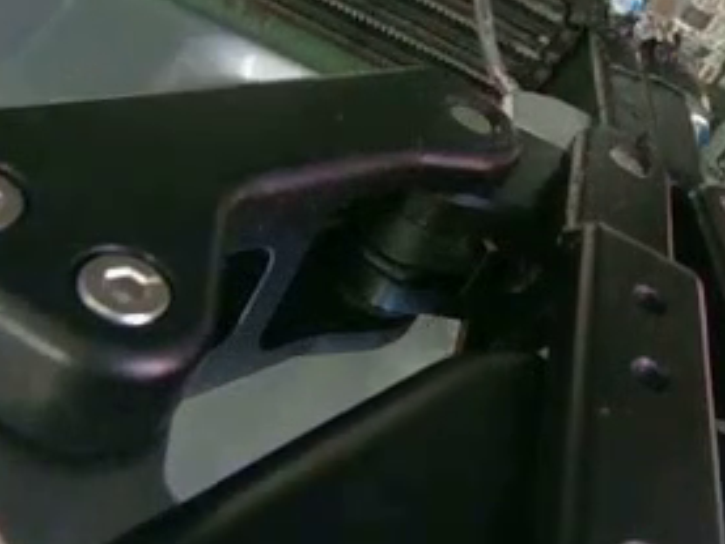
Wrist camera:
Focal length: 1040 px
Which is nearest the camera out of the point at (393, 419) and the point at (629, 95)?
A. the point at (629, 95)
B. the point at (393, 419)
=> B.
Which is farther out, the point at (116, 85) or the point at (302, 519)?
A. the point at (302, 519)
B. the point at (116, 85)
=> B.
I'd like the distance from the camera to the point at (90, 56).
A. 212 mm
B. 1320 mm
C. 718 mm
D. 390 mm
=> A.
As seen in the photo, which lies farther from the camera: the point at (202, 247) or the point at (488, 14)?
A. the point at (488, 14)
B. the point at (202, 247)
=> A.
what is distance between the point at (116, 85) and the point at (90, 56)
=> 8 mm
